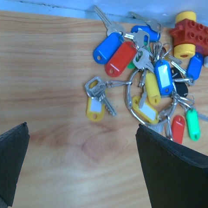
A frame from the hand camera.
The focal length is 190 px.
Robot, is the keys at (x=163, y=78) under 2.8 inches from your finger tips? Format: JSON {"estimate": false}
